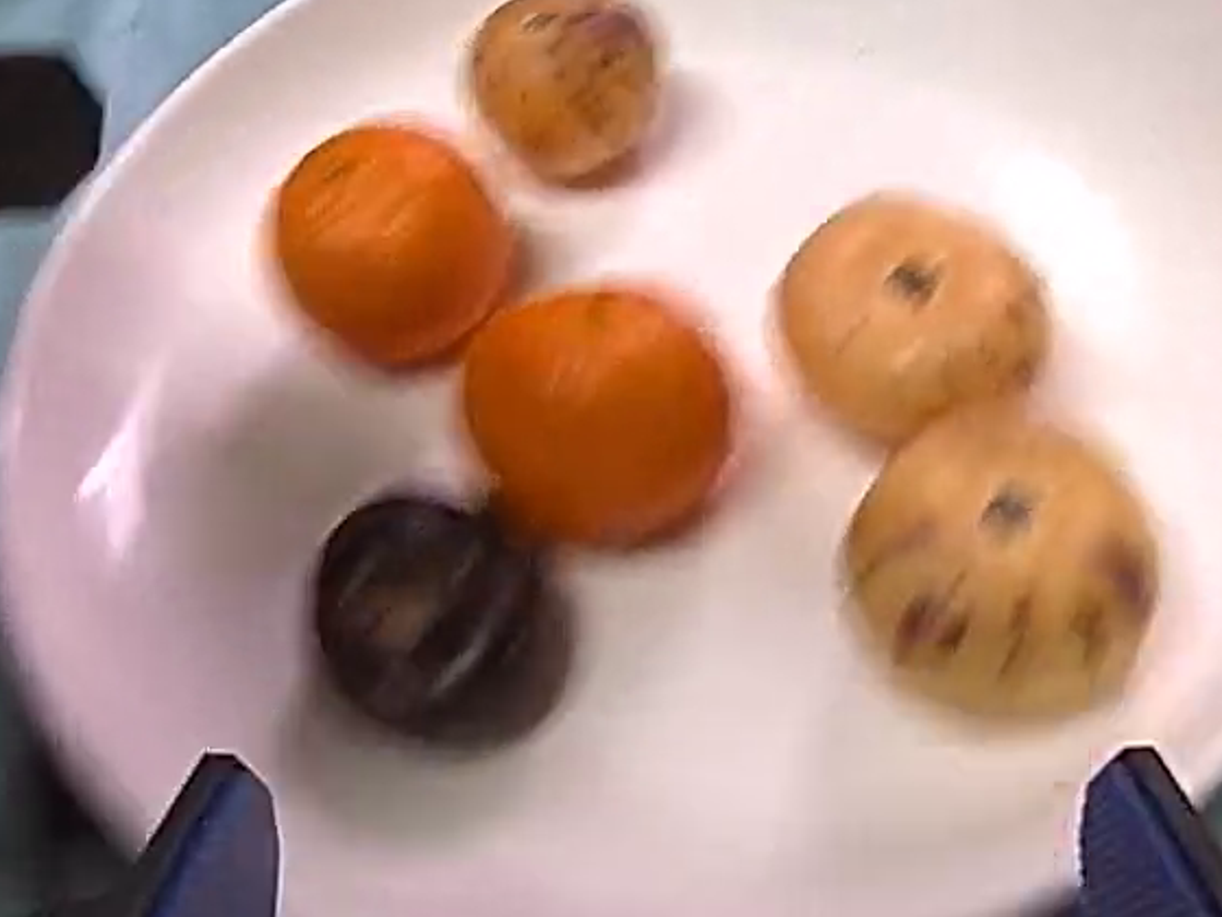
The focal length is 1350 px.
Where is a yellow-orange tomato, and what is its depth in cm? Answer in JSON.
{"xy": [590, 394], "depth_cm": 20.2}
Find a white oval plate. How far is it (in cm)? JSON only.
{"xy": [734, 817], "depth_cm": 19.3}
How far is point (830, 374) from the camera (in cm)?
21.0
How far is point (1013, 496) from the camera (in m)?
0.180
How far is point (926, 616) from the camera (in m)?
0.175
